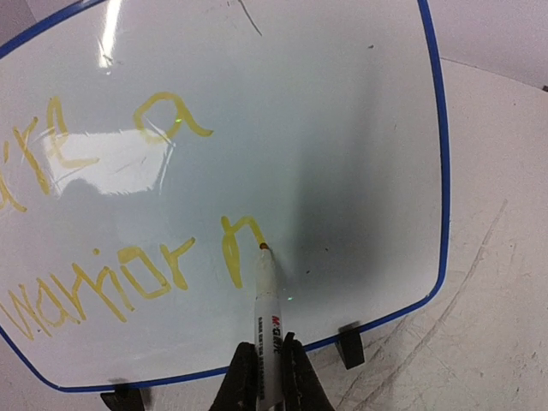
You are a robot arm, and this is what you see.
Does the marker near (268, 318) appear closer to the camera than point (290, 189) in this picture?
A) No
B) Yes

B

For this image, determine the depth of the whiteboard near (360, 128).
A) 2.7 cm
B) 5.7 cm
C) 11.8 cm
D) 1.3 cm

C

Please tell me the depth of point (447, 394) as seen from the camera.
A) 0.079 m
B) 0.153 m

B

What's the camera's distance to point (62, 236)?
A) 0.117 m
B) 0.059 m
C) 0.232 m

A

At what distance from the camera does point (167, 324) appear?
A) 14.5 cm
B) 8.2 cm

A

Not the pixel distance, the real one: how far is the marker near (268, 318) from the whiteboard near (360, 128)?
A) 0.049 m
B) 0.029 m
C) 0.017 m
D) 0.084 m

D

